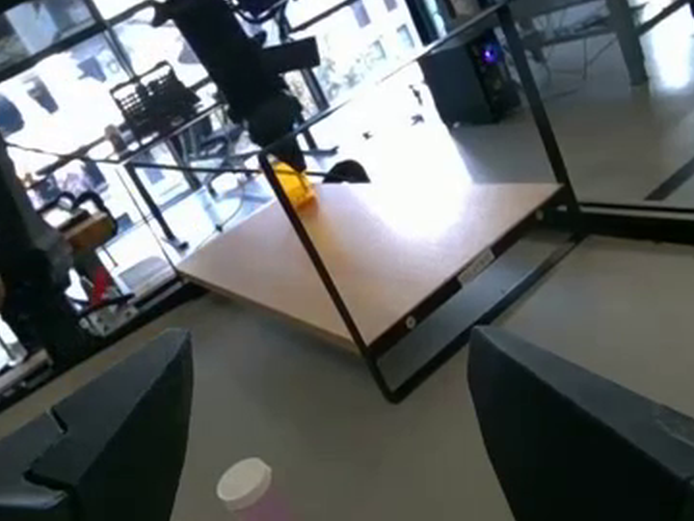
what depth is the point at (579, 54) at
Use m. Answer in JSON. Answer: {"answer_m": 3.54}
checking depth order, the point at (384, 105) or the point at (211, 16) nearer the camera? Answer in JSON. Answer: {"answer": "point at (211, 16)"}
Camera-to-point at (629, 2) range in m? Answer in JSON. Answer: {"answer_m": 3.11}
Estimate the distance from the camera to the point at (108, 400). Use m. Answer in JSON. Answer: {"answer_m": 0.07}
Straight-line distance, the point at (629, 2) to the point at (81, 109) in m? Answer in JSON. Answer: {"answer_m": 2.74}
